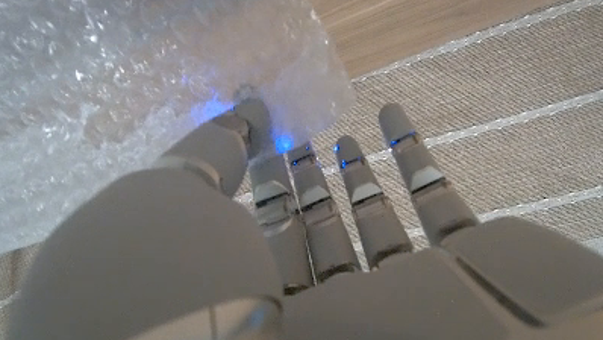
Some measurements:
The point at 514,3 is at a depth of 0.39 meters.
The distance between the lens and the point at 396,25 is 0.35 meters.
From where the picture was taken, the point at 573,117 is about 0.43 meters away.
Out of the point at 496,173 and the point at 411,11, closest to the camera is the point at 411,11.
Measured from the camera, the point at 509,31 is 0.44 meters away.
